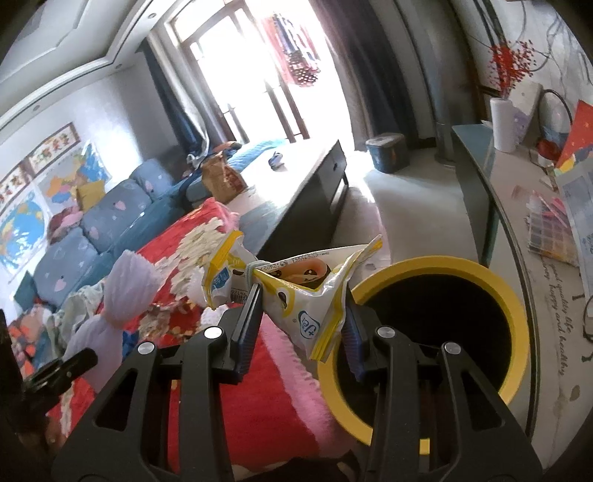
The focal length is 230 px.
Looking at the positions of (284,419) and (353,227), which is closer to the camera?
(284,419)

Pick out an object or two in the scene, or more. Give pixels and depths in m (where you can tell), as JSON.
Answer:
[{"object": "grey side counter", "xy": [519, 192]}, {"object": "blue sofa", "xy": [93, 237]}, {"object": "long dark low table", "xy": [308, 185], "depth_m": 0.995}]

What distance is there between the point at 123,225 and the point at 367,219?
8.433ft

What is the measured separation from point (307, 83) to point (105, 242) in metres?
3.082

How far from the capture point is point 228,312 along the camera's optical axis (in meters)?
0.094

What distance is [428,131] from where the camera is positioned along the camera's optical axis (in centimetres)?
157.1

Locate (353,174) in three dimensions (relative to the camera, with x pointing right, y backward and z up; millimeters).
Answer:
(474, -1827, 517)

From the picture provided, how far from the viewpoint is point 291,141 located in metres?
2.445

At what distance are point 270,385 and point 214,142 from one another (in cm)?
293.4

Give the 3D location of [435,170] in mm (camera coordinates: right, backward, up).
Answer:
(1008, -1395, 477)

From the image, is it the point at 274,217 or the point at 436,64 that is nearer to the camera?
the point at 274,217

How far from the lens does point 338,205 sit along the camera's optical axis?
1.395m

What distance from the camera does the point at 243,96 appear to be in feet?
7.654

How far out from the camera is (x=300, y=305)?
9.9 cm

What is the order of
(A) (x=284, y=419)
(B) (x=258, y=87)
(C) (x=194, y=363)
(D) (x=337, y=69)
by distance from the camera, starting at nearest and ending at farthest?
(C) (x=194, y=363) < (A) (x=284, y=419) < (D) (x=337, y=69) < (B) (x=258, y=87)

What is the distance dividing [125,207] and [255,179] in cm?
202.0

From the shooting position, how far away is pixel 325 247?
3.908ft

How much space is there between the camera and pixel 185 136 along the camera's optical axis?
2.417m
